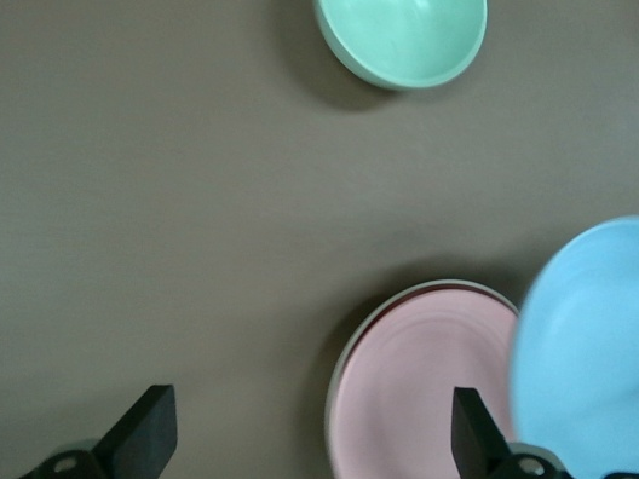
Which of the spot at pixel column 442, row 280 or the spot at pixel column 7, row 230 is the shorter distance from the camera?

The spot at pixel column 7, row 230.

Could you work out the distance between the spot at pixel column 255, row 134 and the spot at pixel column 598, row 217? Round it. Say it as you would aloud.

Thirty-four centimetres.

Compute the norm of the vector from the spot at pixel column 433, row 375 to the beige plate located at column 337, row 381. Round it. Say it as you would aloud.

Eight centimetres.

